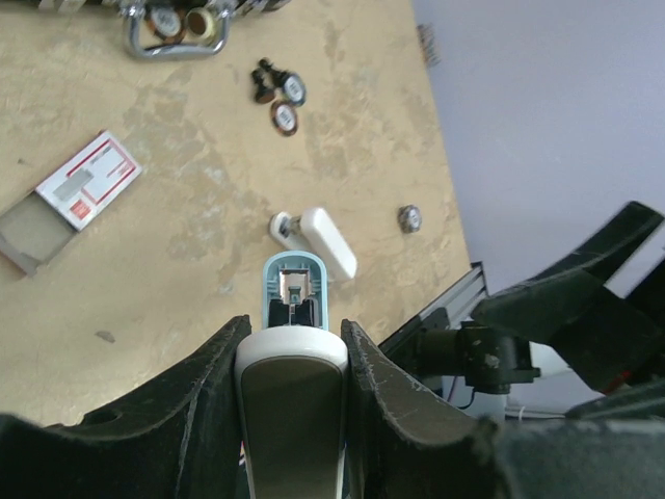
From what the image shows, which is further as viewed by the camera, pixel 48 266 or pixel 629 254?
pixel 48 266

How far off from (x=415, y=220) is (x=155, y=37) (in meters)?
0.413

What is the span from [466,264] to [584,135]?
0.926 feet

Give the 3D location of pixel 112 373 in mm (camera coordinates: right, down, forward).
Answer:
(-153, 86, 302)

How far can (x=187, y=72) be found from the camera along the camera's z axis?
0.386 metres

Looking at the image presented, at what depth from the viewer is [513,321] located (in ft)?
0.841

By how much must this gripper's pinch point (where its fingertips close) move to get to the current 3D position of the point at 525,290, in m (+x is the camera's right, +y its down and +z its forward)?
(0.118, -0.003, 0.100)

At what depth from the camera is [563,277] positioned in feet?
0.827

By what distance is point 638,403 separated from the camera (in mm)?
182

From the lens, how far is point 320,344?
10.6 cm

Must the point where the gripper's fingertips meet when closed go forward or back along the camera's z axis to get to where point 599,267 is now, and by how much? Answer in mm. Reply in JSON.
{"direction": "forward", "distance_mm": 108}

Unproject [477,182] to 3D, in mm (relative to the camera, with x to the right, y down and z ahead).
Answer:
(267, -124, 834)

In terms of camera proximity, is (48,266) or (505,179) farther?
(505,179)

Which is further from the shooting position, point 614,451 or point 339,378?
point 339,378

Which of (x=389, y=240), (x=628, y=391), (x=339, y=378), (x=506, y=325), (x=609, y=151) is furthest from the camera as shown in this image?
(x=609, y=151)

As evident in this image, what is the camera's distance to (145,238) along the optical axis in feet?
1.103

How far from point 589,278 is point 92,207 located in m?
0.312

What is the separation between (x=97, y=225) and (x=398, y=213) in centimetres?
43.1

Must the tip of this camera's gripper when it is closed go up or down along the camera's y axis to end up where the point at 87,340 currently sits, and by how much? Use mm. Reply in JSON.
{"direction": "down", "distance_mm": 35}

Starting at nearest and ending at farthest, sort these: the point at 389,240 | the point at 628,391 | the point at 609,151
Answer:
the point at 628,391, the point at 389,240, the point at 609,151

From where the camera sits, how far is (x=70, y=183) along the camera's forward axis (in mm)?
283

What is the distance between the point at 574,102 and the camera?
28.30 inches

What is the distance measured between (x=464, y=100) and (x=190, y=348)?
67.5 centimetres

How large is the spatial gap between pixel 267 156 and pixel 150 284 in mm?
184

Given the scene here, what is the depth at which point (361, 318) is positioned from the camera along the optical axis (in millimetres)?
543

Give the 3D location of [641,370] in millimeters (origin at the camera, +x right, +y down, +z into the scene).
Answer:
(170, 67, 248)

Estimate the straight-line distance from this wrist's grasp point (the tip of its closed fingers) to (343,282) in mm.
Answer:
379
